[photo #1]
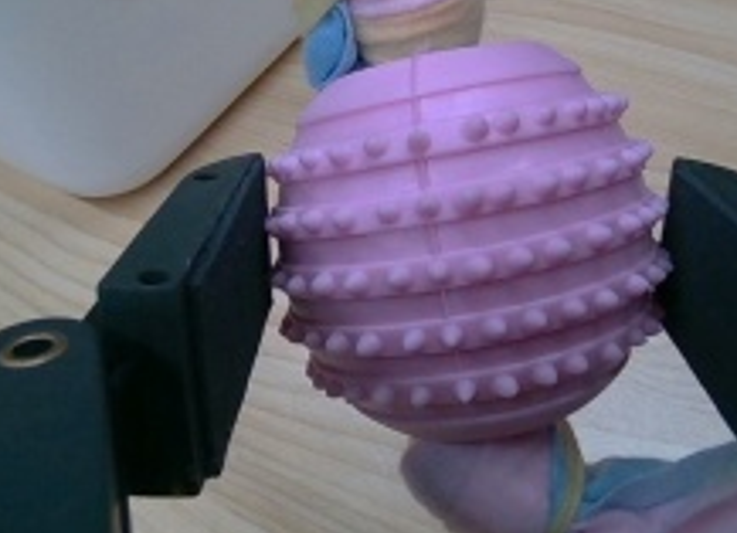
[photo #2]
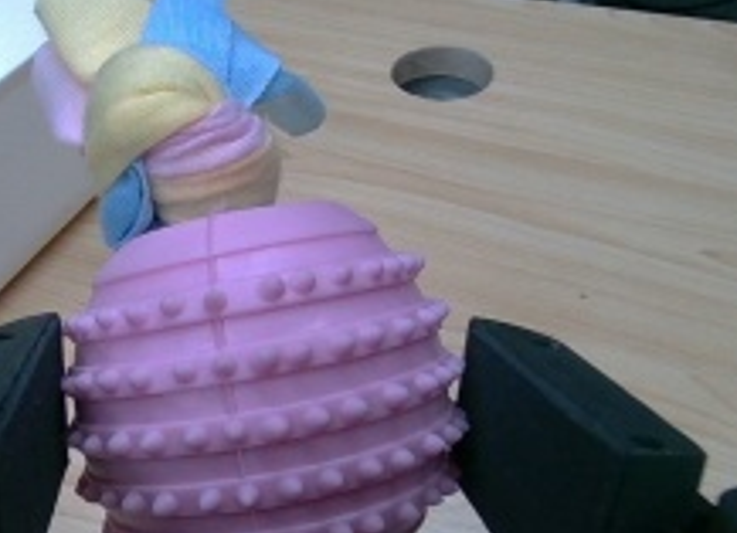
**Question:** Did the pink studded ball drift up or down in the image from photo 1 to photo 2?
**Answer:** down

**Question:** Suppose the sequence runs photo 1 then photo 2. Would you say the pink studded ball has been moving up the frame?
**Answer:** no

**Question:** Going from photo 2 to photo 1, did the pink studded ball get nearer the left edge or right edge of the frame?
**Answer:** right edge

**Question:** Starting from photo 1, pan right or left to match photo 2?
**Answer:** right

